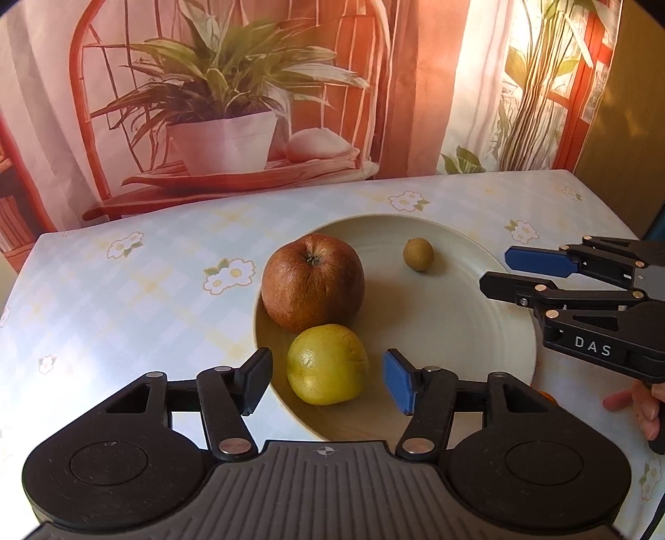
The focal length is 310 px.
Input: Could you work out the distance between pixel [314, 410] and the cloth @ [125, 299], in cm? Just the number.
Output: 19
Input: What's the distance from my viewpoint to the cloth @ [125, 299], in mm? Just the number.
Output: 229
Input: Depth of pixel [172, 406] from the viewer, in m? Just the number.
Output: 0.09
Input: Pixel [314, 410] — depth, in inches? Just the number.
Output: 6
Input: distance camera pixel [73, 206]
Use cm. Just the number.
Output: 35
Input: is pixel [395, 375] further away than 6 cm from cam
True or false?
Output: true
